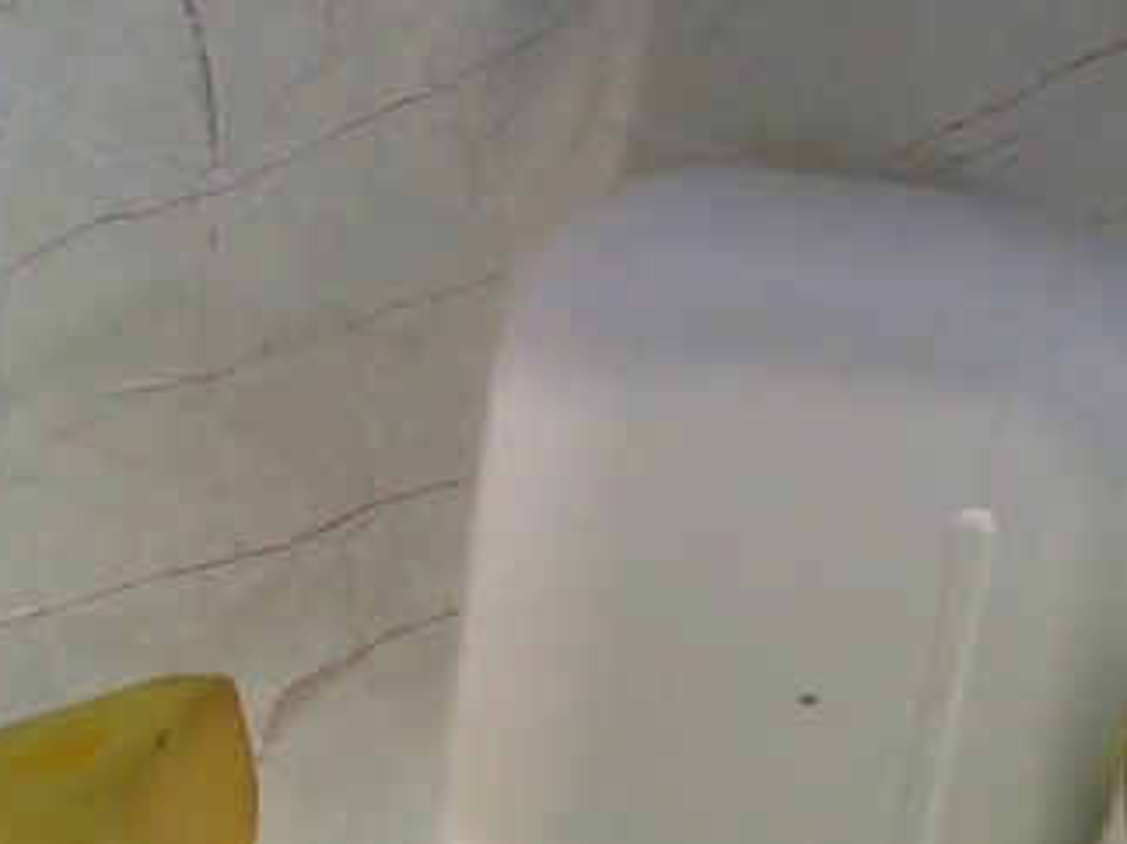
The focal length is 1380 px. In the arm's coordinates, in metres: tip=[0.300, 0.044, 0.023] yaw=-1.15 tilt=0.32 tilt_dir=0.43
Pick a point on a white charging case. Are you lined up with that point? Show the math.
White charging case: at (834, 471)
Going straight down, the gripper lands at: (688, 747)
Gap right in the image ≈ 0.009 m
Gap up in the image ≈ 0.022 m
Image right, in the arm's axes = (cos(yaw), sin(yaw)) = (cos(-1.15), sin(-1.15)) = (0.408, -0.913)
Image up, in the arm's axes = (-sin(yaw), cos(yaw)) = (0.913, 0.408)
Move = gap right × image right + gap up × image up = 0.009 × (0.408, -0.913) + 0.022 × (0.913, 0.408) = (0.024, 0.001) m
Goal = tip + move = (0.300, 0.044) + (0.024, 0.001) = (0.324, 0.045) m
Distance to move = √(0.024² + 0.001²) = 0.024 m
Lined up (within 0.02 m)? 0.024 ≥ 0.02, so no
